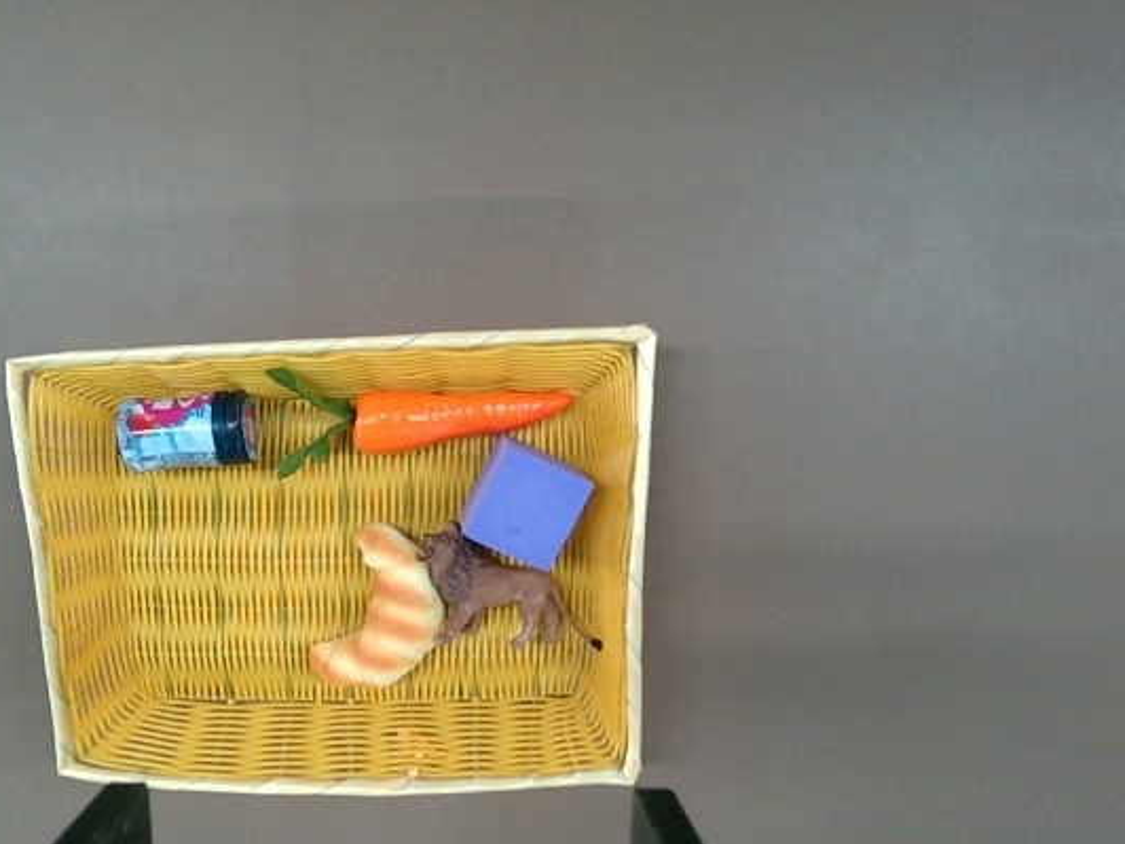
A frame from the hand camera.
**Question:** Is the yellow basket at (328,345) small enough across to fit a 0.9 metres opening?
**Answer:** yes

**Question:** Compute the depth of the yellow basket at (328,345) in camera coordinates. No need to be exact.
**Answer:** about 48 centimetres

